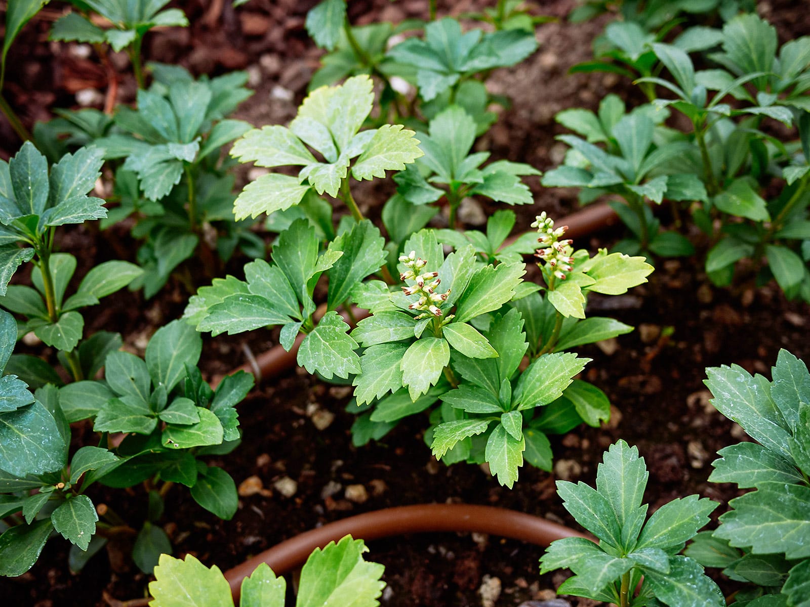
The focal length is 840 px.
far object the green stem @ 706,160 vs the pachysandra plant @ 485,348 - the green stem
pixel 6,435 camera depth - 20.7 inches
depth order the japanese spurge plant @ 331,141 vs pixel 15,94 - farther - pixel 15,94
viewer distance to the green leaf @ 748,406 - 20.8 inches
